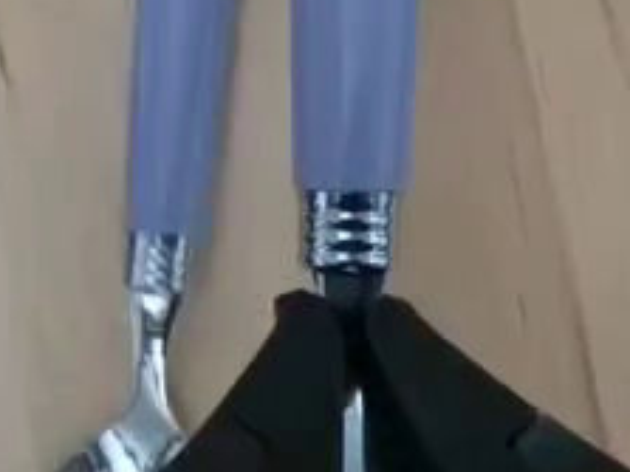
Q: Depth to the spot at (233, 433), please. Tell me briefly.
A: It's roughly 0.072 metres from the lens.
Q: Estimate the distance between the camera and the spot at (323, 391). Tell me briefly.
A: It's 0.080 metres away.
Q: what is distance between the spot at (396, 445) and the spot at (289, 405)
Tell me briefly.
A: Just about 0.012 metres.
Q: Judging by depth only, is the spot at (363, 52) nearer to the viewer than the spot at (289, 405)? Return a boolean.
A: false
Q: Need to know if the spot at (315, 219) is further from the camera than the spot at (396, 445). Return a boolean.
A: true
Q: Camera distance of the spot at (151, 357)? Tell me briefly.
A: That's 0.147 metres.
